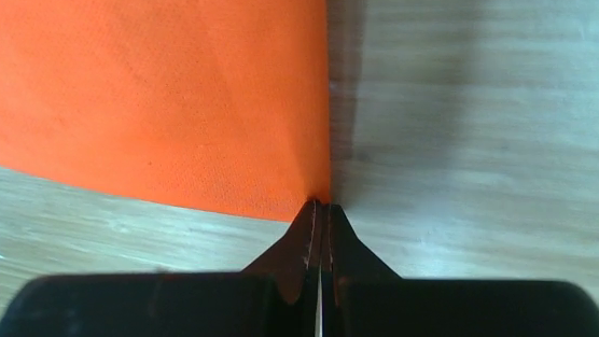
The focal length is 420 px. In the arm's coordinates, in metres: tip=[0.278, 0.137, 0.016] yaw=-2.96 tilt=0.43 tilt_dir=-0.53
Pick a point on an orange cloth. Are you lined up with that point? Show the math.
Orange cloth: pixel (154, 30)
Going straight down, the gripper lands at: (326, 202)
Error right in the image ≈ -0.052 m
Error up in the image ≈ 0.059 m
Image right, in the arm's axes = (cos(yaw), sin(yaw)) = (cos(-2.96), sin(-2.96)) = (-0.984, -0.181)
Image up, in the arm's axes = (-sin(yaw), cos(yaw)) = (0.181, -0.984)
Move = error right × image right + error up × image up = -0.052 × (-0.984, -0.181) + 0.059 × (0.181, -0.984) = (0.062, -0.049) m
Target = tip + move = (0.278, 0.137) + (0.062, -0.049) = (0.340, 0.088) m
Distance to move = √(0.062² + (-0.049)²) = 0.079 m
Lined up (within 0.02 m)? 0.079 ≥ 0.02, so no
